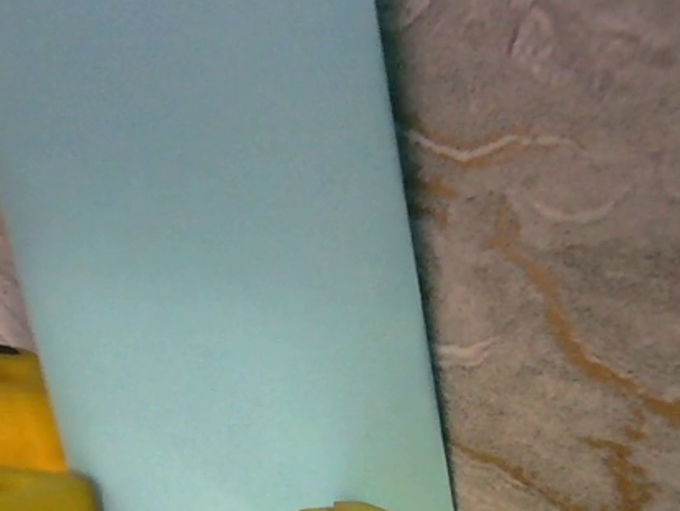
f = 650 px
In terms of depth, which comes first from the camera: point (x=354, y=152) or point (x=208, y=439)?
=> That's point (x=354, y=152).
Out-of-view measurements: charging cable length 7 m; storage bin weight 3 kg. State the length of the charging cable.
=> The charging cable is 7 m long.
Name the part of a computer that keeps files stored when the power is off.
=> The storage drive (SSD or hard disk).
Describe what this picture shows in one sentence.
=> A smooth, pale blue flat-faced object fills much of the view, beside a grey-brown marbled surface with white and orange-brown veins, with bits of yellow at the lower left and bottom edge.
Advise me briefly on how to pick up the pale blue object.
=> Grip it by its opposite long edges.
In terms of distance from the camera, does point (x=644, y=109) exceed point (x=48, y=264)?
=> no
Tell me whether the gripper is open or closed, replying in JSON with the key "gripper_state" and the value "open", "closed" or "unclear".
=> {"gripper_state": "unclear"}
